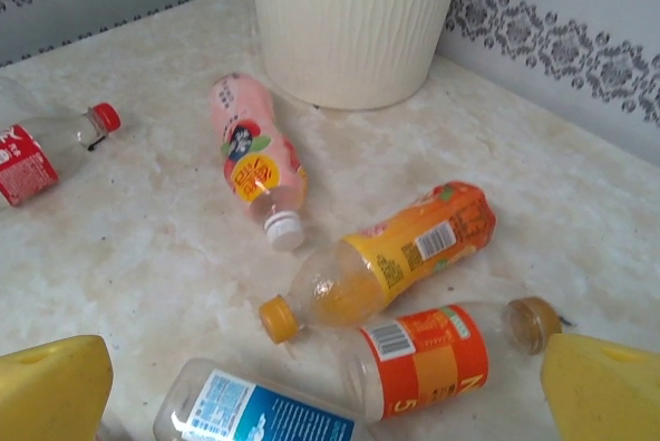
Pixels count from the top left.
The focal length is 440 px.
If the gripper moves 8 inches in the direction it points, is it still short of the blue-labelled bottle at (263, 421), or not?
no
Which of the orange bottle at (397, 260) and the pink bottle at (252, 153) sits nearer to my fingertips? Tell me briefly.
Looks like the orange bottle.
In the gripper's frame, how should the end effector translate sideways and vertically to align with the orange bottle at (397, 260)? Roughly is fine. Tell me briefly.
Move the gripper 2 inches right and 4 inches down.
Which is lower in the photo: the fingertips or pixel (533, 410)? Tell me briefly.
Pixel (533, 410) is lower in the photo.
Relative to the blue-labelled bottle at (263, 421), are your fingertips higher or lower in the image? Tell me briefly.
The fingertips are higher in the image.
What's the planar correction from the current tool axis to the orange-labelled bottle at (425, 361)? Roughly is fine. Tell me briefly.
You'd move 2 inches right and 6 inches down.
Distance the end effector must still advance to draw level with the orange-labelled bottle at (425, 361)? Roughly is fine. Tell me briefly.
Roughly 5 inches.
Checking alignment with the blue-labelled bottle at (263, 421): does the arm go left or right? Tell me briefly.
Left for the blue-labelled bottle at (263, 421).
